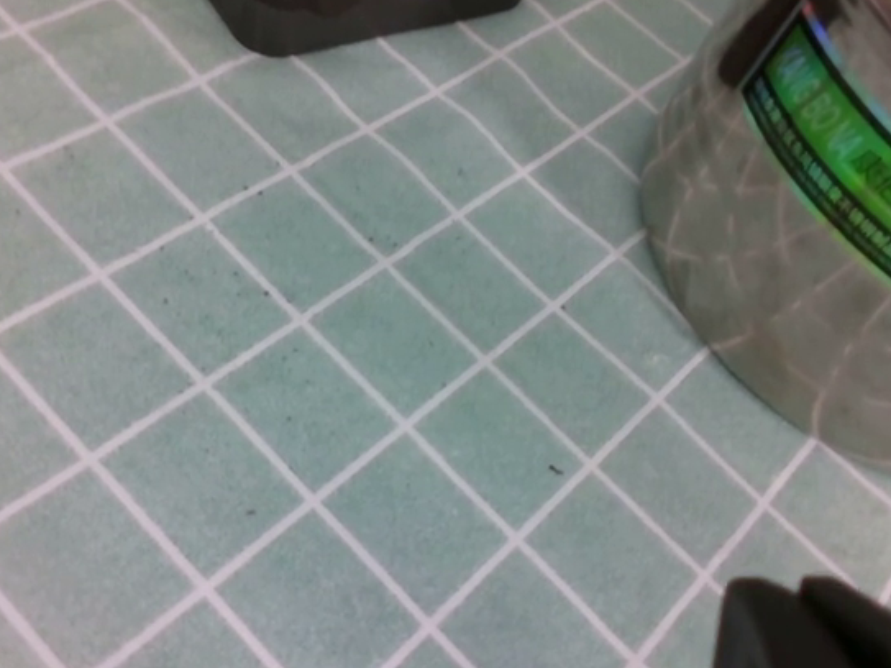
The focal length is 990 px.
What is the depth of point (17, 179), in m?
0.30
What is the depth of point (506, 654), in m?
0.27
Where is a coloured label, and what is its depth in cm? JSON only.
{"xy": [840, 150], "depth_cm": 28.2}
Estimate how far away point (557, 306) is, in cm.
34.2
